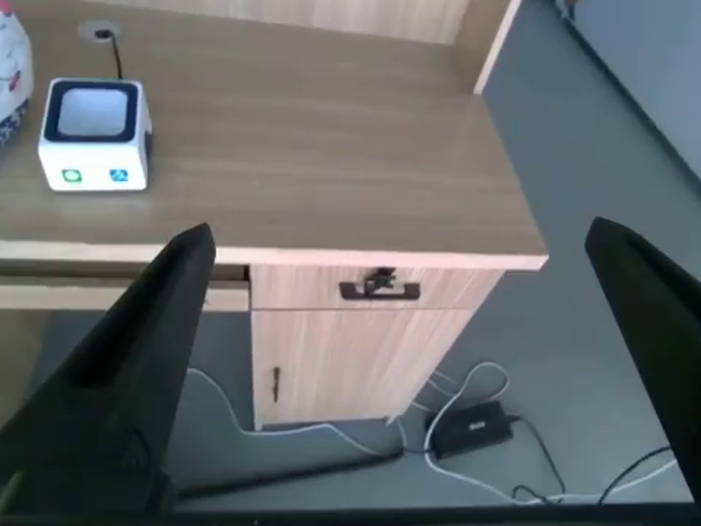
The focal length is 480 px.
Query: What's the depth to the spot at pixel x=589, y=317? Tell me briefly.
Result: Somewhere near 148.3 cm.
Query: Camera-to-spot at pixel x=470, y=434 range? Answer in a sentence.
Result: I'd say 118.4 cm.
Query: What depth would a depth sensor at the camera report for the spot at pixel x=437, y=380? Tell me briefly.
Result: Roughly 127.1 cm from the viewpoint.
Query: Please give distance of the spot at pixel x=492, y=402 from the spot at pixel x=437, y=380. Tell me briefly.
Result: ~15.5 cm
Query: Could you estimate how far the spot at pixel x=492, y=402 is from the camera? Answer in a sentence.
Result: The depth is 124.4 cm.
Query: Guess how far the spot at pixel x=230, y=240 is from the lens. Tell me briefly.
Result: 51.5 cm.
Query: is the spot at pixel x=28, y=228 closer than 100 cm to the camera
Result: Yes.
